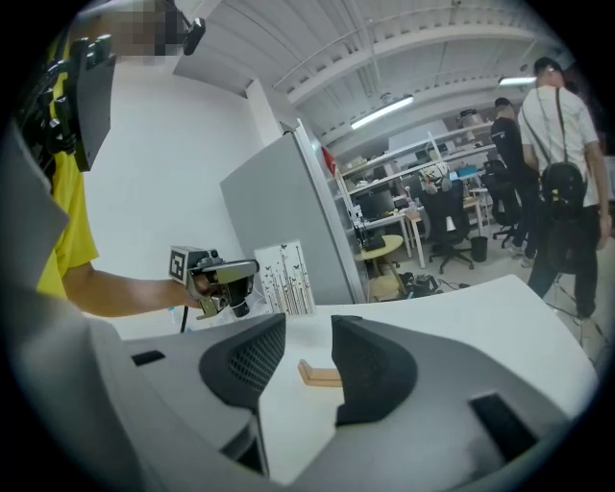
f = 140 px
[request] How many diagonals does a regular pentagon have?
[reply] A regular pentagon has five diagonals.
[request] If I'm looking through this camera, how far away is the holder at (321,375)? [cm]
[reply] 26.0 centimetres
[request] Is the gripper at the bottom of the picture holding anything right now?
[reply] No, its two dark jaws are open and not gripping anything.
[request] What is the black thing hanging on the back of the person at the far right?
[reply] It is a black bag worn with a strap.
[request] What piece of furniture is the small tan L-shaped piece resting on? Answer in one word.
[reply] Table
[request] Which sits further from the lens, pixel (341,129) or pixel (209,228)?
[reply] pixel (341,129)
